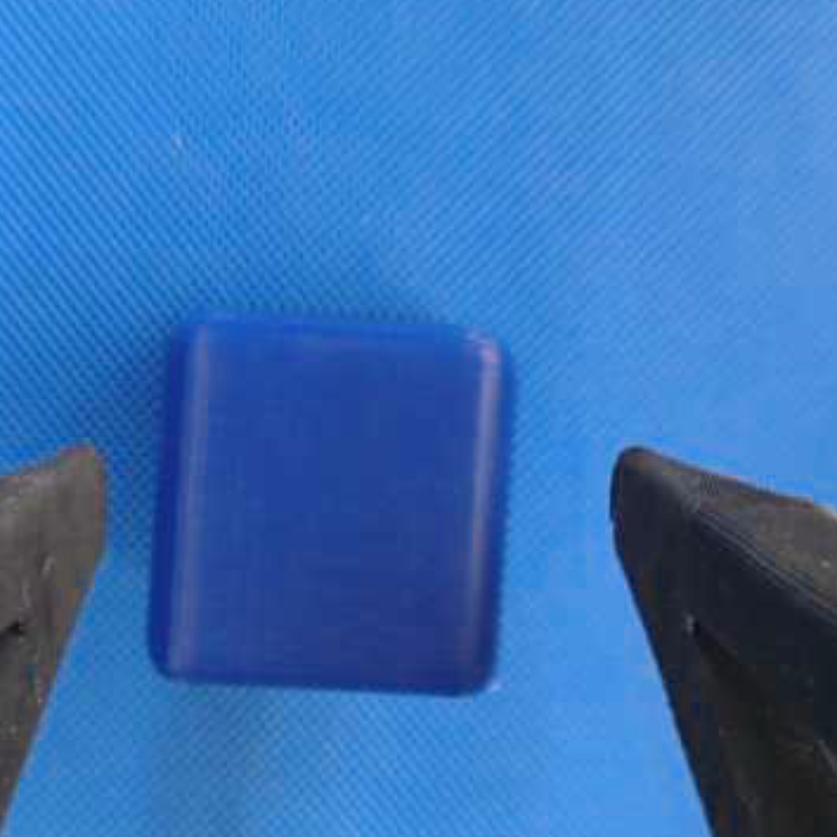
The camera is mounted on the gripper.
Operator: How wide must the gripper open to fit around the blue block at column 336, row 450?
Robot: 34 millimeters
